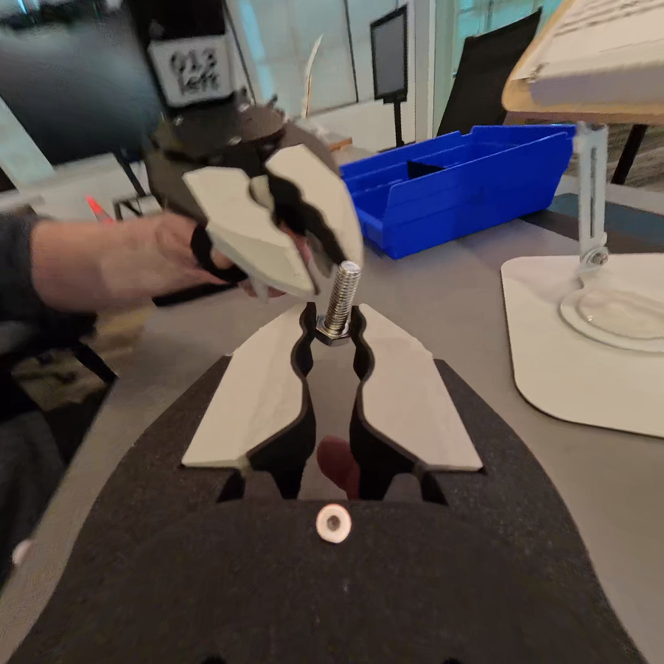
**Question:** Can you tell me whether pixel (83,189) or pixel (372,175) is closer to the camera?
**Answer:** pixel (372,175)

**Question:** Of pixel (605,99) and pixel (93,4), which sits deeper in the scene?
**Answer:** pixel (93,4)

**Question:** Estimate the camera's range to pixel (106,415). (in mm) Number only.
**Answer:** 274

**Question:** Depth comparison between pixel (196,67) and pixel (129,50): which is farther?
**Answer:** pixel (129,50)

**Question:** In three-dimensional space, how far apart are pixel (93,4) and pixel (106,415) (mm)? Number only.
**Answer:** 3841

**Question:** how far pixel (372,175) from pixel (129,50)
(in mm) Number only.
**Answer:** 3543

